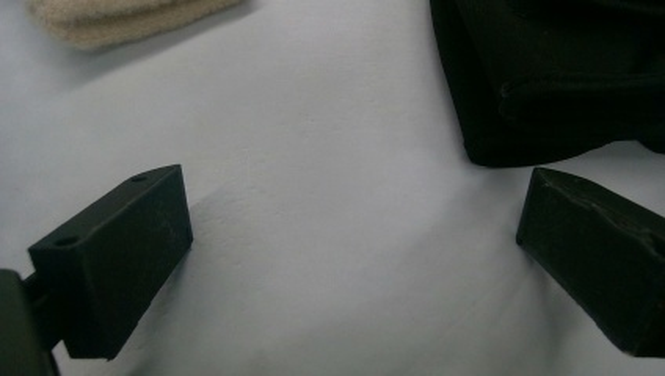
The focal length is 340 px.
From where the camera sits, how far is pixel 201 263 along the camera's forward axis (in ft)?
0.306

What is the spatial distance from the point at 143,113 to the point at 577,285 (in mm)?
130

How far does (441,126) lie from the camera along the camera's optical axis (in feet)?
0.377

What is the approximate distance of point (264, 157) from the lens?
4.24 inches

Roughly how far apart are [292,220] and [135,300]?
4.5cm

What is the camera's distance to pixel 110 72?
0.393 feet

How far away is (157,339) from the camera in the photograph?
8.5 cm

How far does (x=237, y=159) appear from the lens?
4.22 inches

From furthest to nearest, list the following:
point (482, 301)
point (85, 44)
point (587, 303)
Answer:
1. point (85, 44)
2. point (482, 301)
3. point (587, 303)

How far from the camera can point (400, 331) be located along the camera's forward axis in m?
0.087

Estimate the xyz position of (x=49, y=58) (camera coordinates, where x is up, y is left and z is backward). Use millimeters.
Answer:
(47, 102, -122)

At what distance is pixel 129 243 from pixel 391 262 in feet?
0.209

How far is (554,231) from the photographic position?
75mm

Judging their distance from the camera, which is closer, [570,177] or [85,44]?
[570,177]

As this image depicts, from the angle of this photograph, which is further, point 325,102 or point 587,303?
point 325,102

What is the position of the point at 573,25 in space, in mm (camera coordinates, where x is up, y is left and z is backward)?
(60, -89, -125)

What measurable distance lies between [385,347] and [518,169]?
0.212 feet
